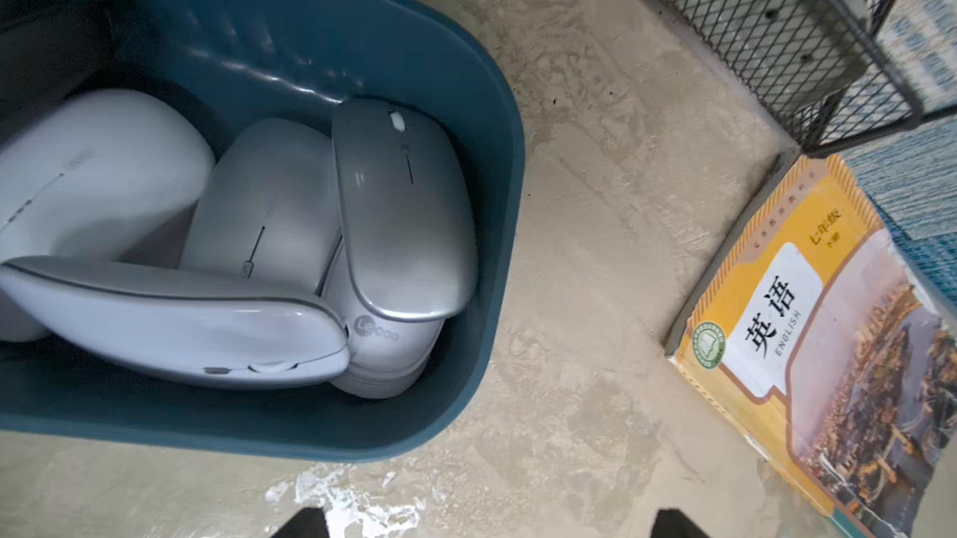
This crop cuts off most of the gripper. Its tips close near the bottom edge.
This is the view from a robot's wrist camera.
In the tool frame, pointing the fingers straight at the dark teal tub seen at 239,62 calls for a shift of 12.1 centimetres left and 11.1 centimetres up.
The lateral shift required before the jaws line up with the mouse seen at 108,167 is 14.8 centimetres left.
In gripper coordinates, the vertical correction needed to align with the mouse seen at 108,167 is 7.3 centimetres up.
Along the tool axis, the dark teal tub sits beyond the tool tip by 14.6 centimetres.
